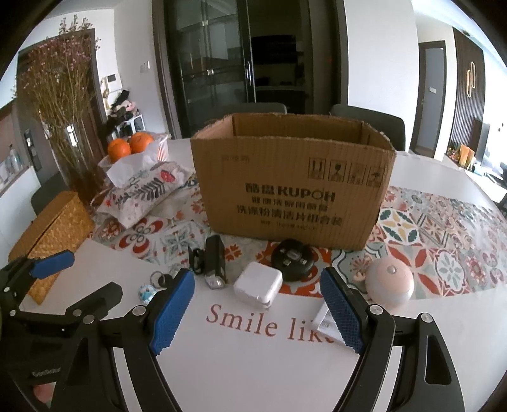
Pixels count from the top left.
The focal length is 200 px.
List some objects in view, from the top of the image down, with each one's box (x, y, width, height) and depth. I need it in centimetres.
black chair: [213, 102, 74, 17], 73.8 cm
black chair: [330, 104, 75, 47], 64.2 cm
cardboard box: [191, 113, 205, 137], 19.5 cm
orange fruit: [130, 132, 24, 22], 45.4 cm
orange fruit: [107, 138, 24, 26], 42.7 cm
floral fabric bag: [97, 162, 96, 67], 34.3 cm
black round gadget: [271, 239, 44, 42], 22.4 cm
pink round device: [365, 256, 49, 53], 17.7 cm
white rectangular object: [234, 262, 49, 47], 20.0 cm
white rectangular object: [312, 301, 33, 44], 17.6 cm

